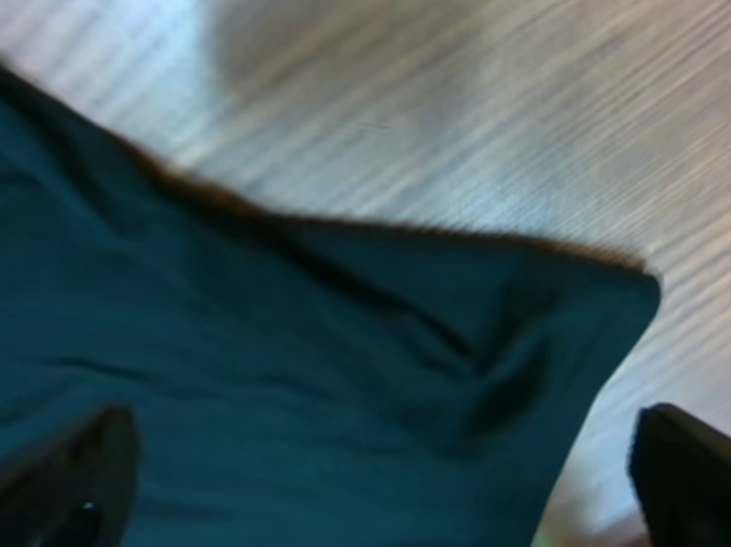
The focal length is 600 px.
Does the end effector need a leftward or rightward shift to align with the fabric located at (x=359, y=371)?
Answer: left
Along the gripper's pointing direction, would the fabric lie beyond a 6 centimetres advance?
Answer: yes
